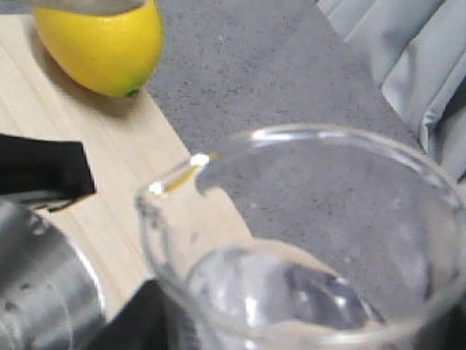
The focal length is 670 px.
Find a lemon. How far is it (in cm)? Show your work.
Pixel: (108, 54)
Edge pixels: (51, 55), (162, 40)
Size in the image = √((162 - 51)² + (55 - 40)²) = 112 px
Physical size ≈ 5.9 cm
Depth = focal length · physical size / size in the image = 670 · 5.9 / 112 = 35.3 cm
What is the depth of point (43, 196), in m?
0.199
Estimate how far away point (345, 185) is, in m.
0.126
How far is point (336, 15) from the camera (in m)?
0.722
